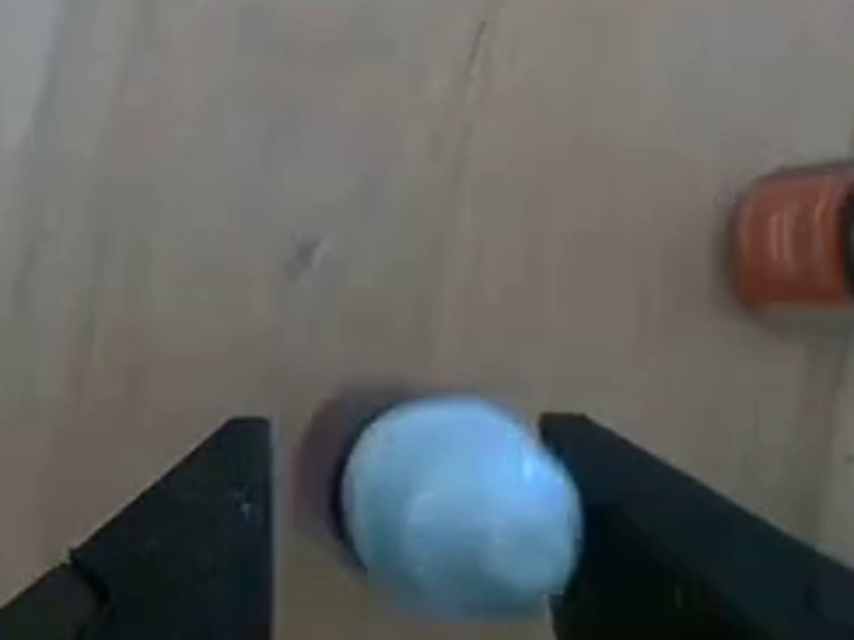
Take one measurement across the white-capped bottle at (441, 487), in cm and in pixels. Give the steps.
Actual size ≈ 1.9 cm
Endpoints: (441, 396), (441, 617)
Size in the image = 617 - 396 = 221 px
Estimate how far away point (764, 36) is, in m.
0.14
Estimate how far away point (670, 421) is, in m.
0.13
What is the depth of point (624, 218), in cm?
13.1
